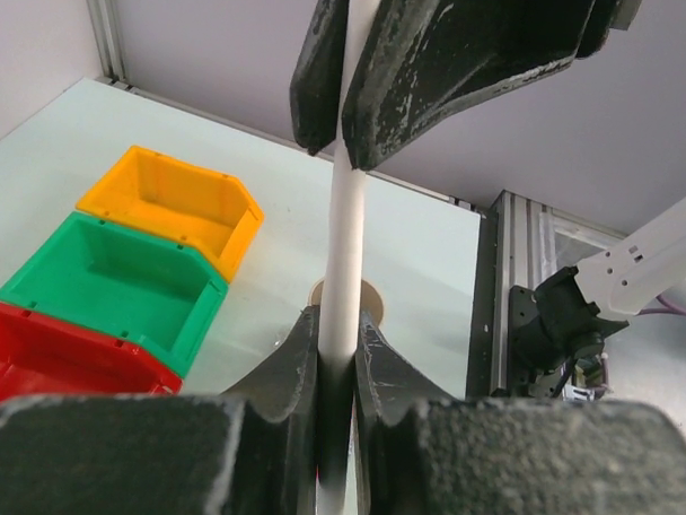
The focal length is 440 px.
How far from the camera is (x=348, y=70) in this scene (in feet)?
0.283

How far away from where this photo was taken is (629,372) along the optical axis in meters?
0.607

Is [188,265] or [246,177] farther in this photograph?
[246,177]

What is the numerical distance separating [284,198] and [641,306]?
1.546ft

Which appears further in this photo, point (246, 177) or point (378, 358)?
point (246, 177)

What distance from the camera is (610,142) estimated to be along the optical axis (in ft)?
2.143

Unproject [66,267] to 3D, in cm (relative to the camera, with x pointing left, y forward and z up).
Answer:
(30.8, 48.6, -1.1)

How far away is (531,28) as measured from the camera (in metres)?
0.122

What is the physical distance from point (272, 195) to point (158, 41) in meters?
0.334

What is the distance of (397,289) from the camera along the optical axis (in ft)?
1.993

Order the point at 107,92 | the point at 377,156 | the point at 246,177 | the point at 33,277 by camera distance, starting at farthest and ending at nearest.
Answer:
the point at 107,92 → the point at 246,177 → the point at 33,277 → the point at 377,156

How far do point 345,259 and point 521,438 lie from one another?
0.073m

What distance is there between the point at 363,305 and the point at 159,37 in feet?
1.894

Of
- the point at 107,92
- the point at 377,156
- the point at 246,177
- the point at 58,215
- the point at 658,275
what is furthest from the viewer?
the point at 107,92

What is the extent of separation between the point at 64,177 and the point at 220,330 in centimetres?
32.0

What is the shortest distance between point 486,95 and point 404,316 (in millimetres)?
484

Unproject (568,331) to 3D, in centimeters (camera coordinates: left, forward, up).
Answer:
(-24.5, 47.7, -8.1)

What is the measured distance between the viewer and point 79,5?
2.195ft

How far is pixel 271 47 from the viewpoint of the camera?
0.681m

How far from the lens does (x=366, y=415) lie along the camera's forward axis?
69mm

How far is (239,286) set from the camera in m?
0.559

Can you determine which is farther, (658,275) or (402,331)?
(402,331)

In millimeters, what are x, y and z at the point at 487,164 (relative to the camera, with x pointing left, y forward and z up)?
(-243, 739, 156)
